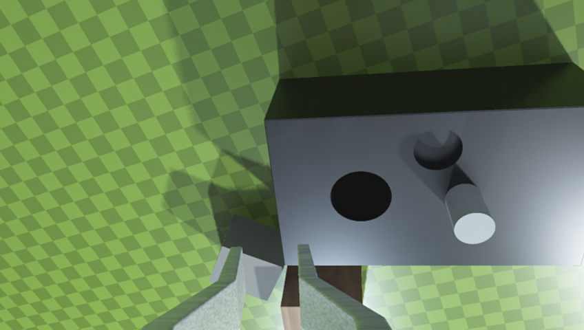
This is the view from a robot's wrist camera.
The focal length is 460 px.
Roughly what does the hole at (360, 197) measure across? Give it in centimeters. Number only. 2.8
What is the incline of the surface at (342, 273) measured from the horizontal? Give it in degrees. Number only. 90
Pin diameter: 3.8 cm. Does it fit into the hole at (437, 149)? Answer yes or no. No.
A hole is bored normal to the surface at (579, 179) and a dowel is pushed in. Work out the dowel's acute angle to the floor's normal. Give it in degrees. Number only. 0
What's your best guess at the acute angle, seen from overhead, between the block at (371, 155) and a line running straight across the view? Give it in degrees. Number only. 6
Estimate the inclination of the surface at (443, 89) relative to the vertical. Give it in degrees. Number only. 0
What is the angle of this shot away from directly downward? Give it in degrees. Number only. 31
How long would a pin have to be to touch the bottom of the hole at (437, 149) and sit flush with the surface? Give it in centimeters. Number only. 0.5
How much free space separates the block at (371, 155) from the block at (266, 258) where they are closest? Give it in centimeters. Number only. 2.0
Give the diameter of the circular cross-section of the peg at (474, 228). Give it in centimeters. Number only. 1.6
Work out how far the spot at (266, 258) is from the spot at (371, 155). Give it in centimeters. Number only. 10.3
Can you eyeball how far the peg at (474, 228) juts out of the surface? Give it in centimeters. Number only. 2.2
